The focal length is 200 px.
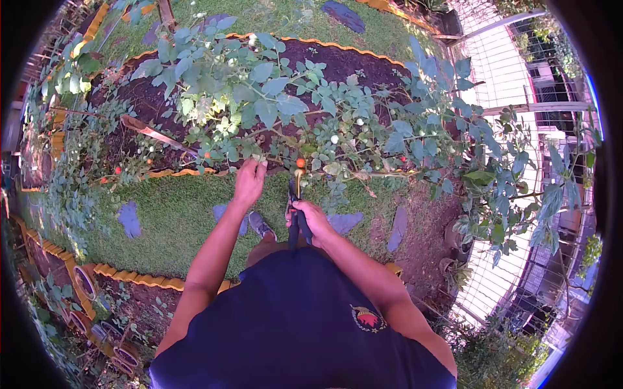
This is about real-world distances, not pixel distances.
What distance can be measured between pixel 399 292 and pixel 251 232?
1183 millimetres

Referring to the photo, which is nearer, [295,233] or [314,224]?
[314,224]

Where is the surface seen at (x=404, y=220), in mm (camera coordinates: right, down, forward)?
(944, 279, 1692)

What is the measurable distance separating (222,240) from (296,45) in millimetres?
1394

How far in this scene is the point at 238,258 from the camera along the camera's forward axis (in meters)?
1.394

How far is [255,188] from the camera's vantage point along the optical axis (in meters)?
0.461

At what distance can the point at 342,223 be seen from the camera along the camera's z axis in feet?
5.001

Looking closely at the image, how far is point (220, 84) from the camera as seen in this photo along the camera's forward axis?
29.8 centimetres

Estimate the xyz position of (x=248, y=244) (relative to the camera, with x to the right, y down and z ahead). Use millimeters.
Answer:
(-417, 400, 1401)

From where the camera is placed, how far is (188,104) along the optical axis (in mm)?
285

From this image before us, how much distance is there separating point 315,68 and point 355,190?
127.7 cm

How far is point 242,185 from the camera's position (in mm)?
463

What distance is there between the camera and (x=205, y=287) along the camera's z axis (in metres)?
0.341

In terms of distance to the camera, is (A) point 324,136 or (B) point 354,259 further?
(A) point 324,136

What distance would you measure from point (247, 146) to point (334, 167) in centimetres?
31.9

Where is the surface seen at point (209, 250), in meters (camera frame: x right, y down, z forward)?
(-0.203, 0.128, 0.377)

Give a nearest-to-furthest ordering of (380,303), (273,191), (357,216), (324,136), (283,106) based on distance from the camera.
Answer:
1. (283,106)
2. (380,303)
3. (324,136)
4. (273,191)
5. (357,216)

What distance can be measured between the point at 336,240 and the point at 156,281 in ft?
5.232

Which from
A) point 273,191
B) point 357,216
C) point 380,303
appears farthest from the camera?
point 357,216

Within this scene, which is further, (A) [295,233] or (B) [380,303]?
(A) [295,233]

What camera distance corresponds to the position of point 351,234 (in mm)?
1586

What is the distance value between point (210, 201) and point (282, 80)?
4.008ft

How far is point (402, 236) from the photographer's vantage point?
5.658ft
